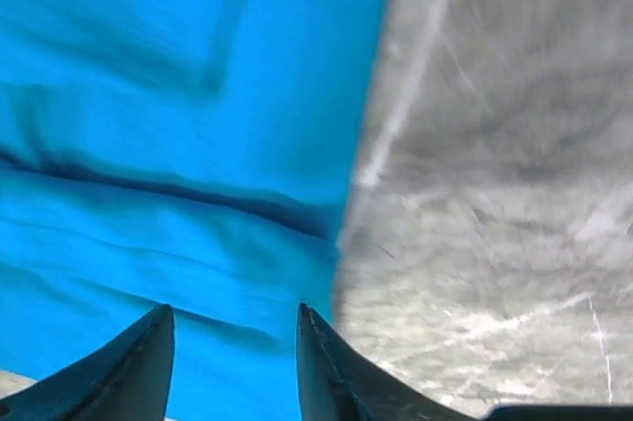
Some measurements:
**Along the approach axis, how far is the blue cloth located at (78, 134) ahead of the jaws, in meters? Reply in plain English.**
In the pointing direction, the distance still to close between the jaws and the blue cloth located at (78, 134) is 0.059 m.

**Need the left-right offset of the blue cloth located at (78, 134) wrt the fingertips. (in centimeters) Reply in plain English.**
The left/right gap between the gripper fingers and the blue cloth located at (78, 134) measures 5.3 cm left.

